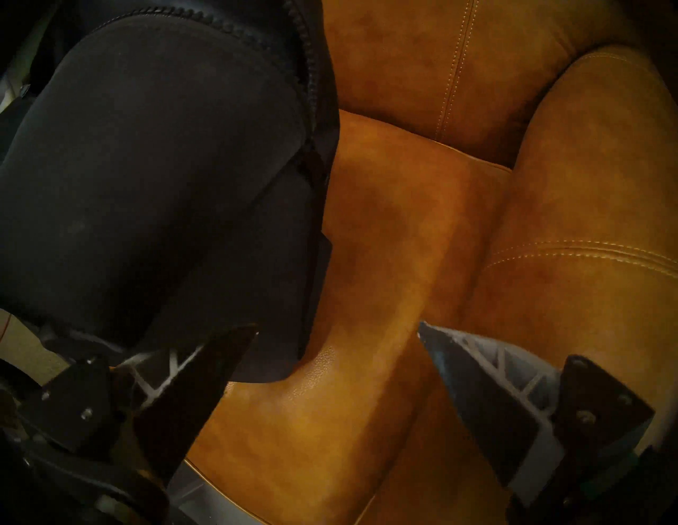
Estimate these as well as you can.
Can you tell how far the spot at (490, 404) is from the camera in meters? Tell me briefly. About 0.066 m.
what's the real distance the spot at (506, 381) to the spot at (412, 485)
I need it in meters. Answer in a sentence. It's about 0.175 m.
So how far away from us is the spot at (420, 152) in this picture in meters? Tell me briefly. Close to 0.327 m.
Tell me if the spot at (312, 488) is farther away than the spot at (412, 485). Yes or no? Yes.
